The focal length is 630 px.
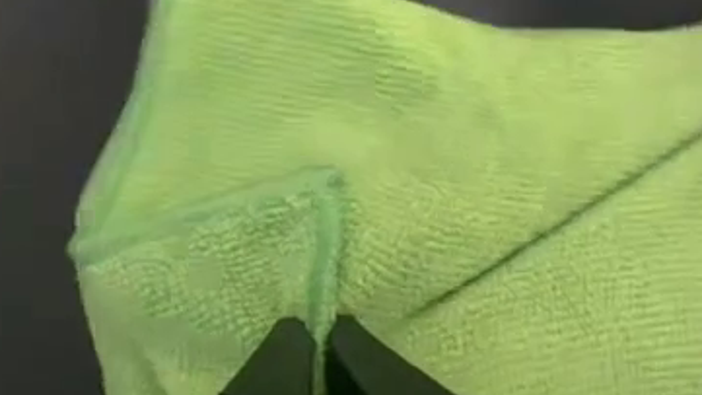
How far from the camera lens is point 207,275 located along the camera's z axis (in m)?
0.119

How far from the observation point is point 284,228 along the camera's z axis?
0.124m

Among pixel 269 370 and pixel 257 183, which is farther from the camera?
pixel 257 183

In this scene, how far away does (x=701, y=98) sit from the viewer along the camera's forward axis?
0.162 metres

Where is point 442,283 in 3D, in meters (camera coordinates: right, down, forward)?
(0.018, 0.018, 0.134)

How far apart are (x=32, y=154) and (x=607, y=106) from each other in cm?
14.4

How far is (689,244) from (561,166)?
0.034 m

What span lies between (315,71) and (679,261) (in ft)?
0.297

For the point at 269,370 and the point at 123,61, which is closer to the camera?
the point at 269,370

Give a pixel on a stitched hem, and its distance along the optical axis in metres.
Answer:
(321, 244), 0.124 metres

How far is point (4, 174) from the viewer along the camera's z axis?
0.518ft

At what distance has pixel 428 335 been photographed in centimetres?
13.2

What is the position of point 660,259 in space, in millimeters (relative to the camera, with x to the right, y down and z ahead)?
(67, 14, 149)

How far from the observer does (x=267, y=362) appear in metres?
0.084

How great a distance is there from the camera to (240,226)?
122 mm

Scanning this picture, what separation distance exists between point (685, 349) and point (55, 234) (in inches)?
5.87

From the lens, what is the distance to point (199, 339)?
0.117 m

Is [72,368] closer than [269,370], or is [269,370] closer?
[269,370]
